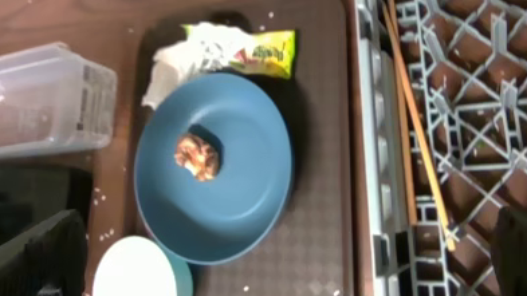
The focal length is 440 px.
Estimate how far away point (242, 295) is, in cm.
46.6
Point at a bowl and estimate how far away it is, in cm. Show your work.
Position in the image: (209, 217)
Endpoints: (213, 74), (213, 264)
Span in the image = 264 - 74 = 190 px
True span ≈ 20.3 cm
Distance from the camera = focal length * true span / span in the image = 440 * 20.3 / 190 = 47.0 cm
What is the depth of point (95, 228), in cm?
57.9
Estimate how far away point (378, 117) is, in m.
0.365
